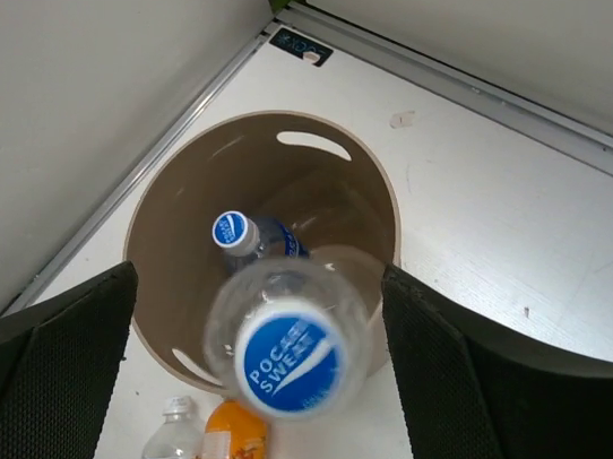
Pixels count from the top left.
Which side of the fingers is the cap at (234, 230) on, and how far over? left by 0.025 m
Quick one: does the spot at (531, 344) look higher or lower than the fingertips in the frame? lower
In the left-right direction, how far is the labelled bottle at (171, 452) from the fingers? left by 0.098 m
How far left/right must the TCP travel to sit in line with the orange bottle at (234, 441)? left by 0.033 m
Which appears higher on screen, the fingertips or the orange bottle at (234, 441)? the fingertips
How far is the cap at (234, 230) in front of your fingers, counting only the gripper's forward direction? 0.121 m
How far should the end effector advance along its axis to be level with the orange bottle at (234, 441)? 0.023 m
